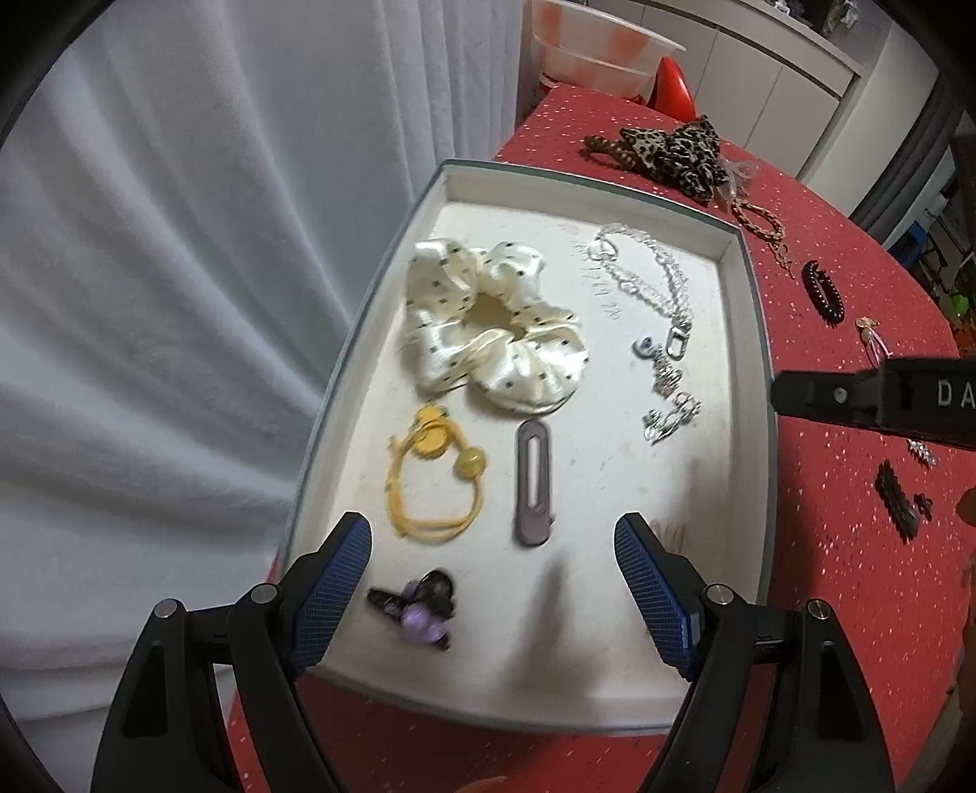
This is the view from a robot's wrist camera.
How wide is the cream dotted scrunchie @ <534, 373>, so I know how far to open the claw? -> roughly 8.2 cm
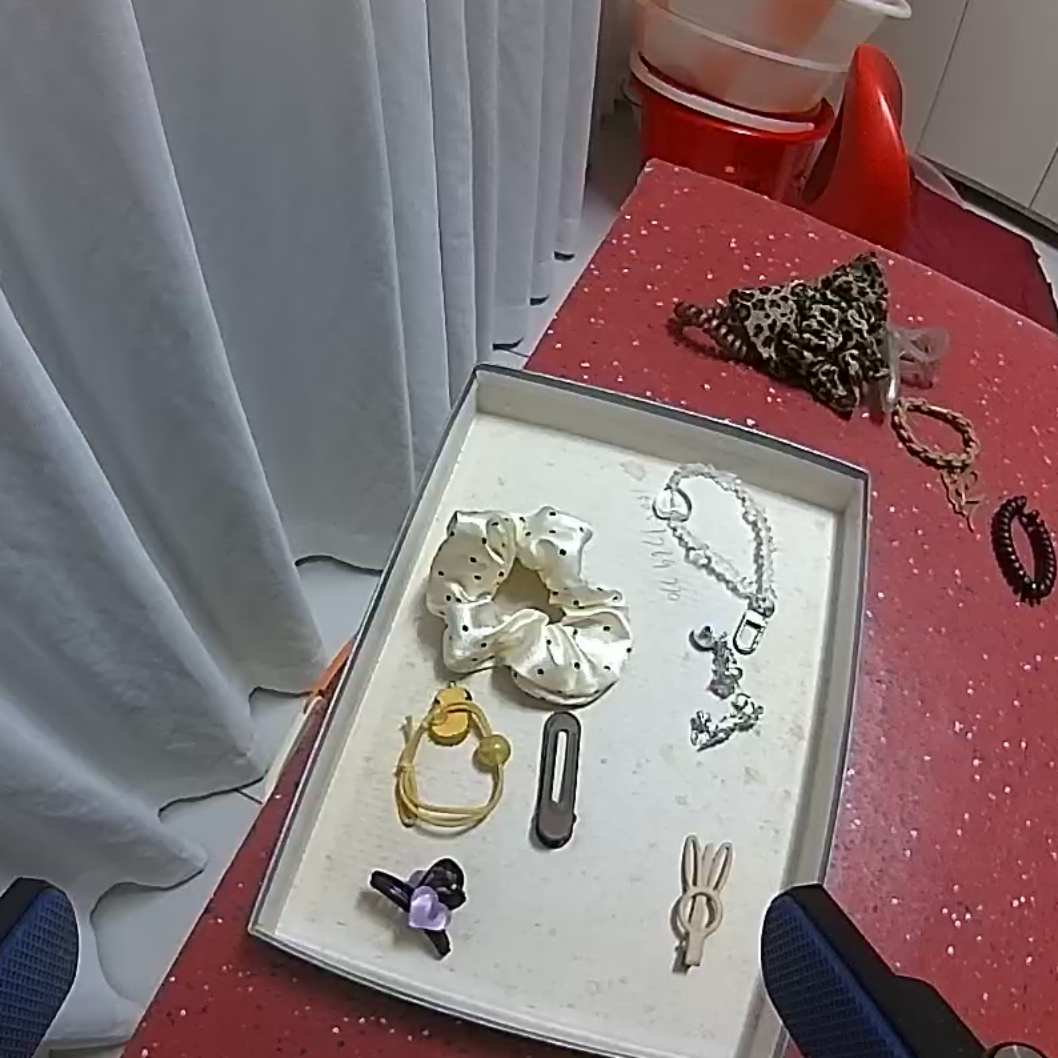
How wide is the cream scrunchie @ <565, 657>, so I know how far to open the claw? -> roughly 9.1 cm
